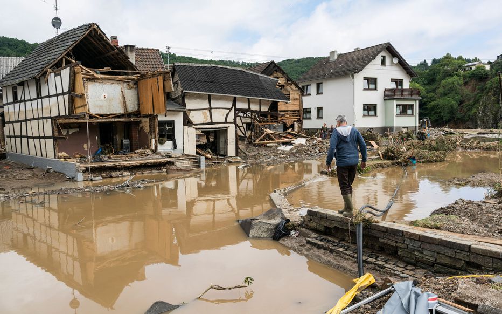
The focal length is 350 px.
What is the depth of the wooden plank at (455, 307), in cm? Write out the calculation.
Endpoints: (438, 301), (472, 313)
True size ≈ 38.8 cm
Apparent size = √((472 - 438)² + (313 - 301)²) = 36 px
Depth = focal length · true size / apparent size = 350 · 38.8 / 36 = 377.2 cm
